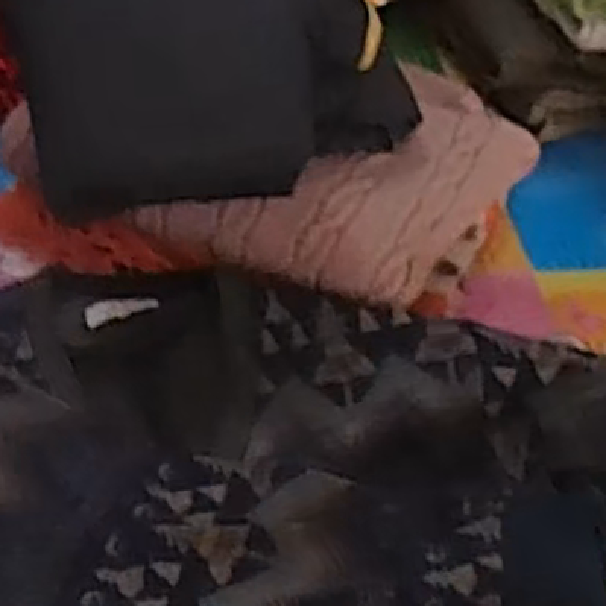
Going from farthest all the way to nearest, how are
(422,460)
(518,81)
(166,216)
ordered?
1. (518,81)
2. (166,216)
3. (422,460)

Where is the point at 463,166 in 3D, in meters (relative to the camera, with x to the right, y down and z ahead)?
(0.115, -0.099, 0.797)

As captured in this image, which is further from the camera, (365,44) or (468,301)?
(468,301)

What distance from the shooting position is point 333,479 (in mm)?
675

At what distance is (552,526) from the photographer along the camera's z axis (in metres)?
0.648

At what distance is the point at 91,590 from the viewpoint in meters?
0.606

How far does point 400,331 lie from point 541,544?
0.172 meters

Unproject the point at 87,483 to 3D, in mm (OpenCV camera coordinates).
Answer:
(-137, 115, 662)

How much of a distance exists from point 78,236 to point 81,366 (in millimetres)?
130

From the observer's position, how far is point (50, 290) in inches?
29.90

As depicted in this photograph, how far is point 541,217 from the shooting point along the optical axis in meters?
0.986

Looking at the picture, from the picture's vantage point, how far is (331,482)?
0.673 meters

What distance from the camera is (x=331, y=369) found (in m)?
0.730

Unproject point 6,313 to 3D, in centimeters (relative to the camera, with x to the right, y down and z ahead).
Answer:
(-21.3, 0.8, 74.3)

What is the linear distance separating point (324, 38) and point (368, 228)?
0.441 feet

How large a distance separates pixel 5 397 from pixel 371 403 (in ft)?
0.803

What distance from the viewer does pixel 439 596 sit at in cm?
61.1

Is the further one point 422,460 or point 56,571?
point 422,460

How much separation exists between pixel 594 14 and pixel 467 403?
38.3 centimetres

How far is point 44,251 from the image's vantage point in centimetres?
81.0

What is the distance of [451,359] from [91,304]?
0.838ft

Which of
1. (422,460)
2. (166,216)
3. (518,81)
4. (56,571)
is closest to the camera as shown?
(56,571)

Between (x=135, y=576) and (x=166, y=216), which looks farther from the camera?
(x=166, y=216)
